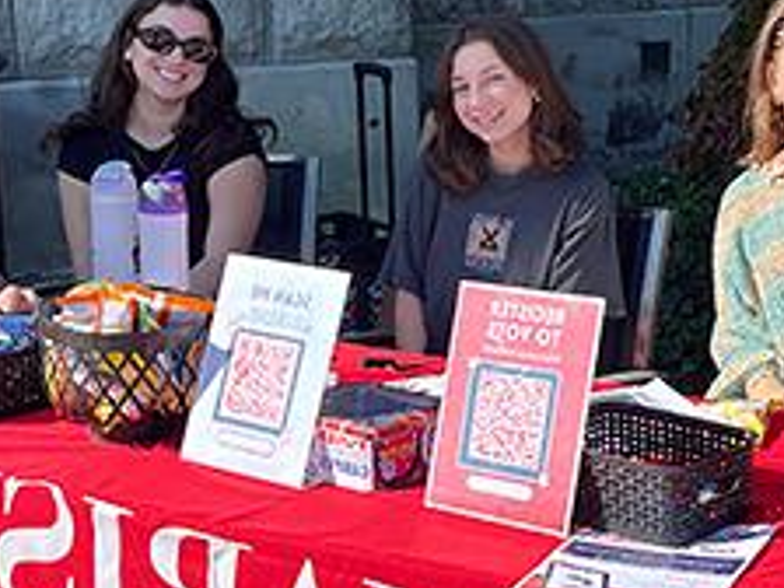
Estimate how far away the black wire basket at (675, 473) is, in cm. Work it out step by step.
Edges: (580, 468), (751, 491)
Physical size ≈ 20.0 cm
Apparent size = √((751 - 580)² + (491 - 468)²) = 173 px
Focal length ≈ 1710 px
Distance from the camera = focal length · physical size / apparent size = 1710 · 20.0 / 173 = 197.7 cm
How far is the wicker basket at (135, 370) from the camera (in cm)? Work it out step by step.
Edges: (42, 367), (199, 367)
Physical size ≈ 21.8 cm
Apparent size = 199 - 42 = 157 px
Distance from the camera = focal length · physical size / apparent size = 1710 · 21.8 / 157 = 237.4 cm
